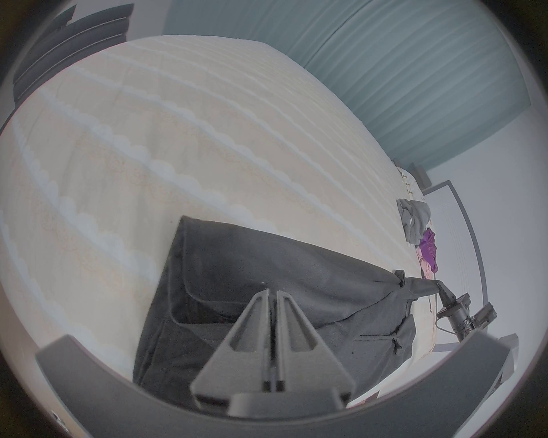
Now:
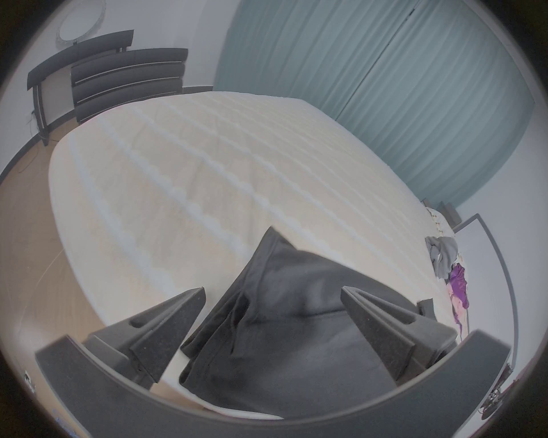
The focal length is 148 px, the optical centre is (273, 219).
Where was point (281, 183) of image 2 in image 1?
[200, 137]
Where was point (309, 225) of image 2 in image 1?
[241, 200]
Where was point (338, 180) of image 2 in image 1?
[296, 130]
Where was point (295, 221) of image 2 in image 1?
[216, 197]
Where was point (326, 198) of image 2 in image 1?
[275, 154]
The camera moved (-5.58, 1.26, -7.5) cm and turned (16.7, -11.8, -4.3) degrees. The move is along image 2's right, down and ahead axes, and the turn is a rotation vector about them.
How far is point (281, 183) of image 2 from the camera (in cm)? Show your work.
Match in image 1: (200, 137)
Lens distortion: too large to triangulate
Depth by eye ≈ 24.9 cm
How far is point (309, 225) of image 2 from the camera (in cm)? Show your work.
Match in image 1: (241, 200)
Lens distortion: small
Corrected for the turn = (241, 200) rotated by (-16.7, 11.8, 4.3) degrees = (272, 242)
Parallax in x = 272 - 309 = -37 px
Pixels from centre = 272 - 273 = -1 px
Depth = (focal length * move right - pixels from centre * move ahead) / parallax = (148 * (-5.58) - (-1) * (-7.5)) / (-37) = (-825.84 - 7.5) / (-37) = -833.34 / (-37) = 22.5 cm
